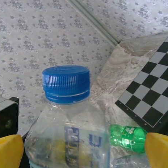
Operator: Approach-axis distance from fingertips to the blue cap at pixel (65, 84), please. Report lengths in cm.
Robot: 1.1 cm
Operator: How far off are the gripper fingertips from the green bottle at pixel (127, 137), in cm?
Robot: 29.4 cm
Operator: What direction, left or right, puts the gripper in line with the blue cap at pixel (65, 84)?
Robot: Left
